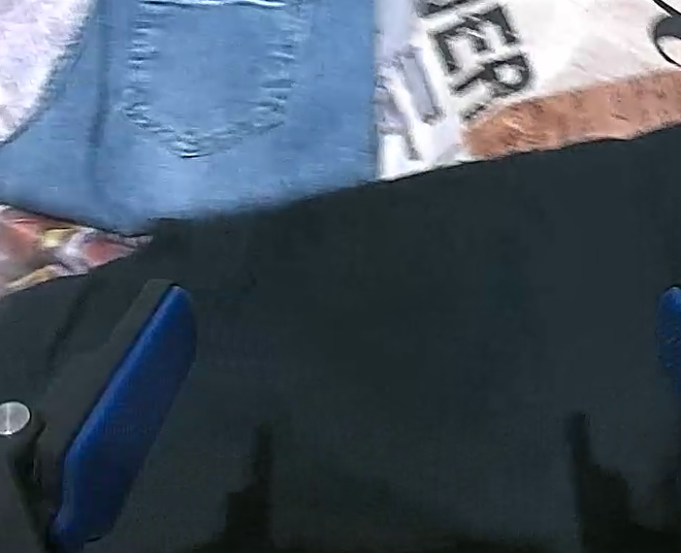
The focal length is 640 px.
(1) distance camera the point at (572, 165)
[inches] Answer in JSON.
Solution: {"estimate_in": 9.4}
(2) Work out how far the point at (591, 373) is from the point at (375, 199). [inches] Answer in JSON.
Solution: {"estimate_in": 4.6}
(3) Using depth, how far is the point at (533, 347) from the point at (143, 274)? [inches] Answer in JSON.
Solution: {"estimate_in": 6.8}
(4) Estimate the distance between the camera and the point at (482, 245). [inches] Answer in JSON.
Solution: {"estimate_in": 9.2}
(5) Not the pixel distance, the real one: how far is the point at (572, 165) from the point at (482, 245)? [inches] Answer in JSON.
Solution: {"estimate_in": 2.0}
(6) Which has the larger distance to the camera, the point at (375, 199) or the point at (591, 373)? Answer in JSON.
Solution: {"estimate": "point at (375, 199)"}
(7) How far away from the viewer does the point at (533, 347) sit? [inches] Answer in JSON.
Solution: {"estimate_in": 8.3}
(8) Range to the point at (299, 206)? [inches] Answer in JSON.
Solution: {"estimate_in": 11.1}
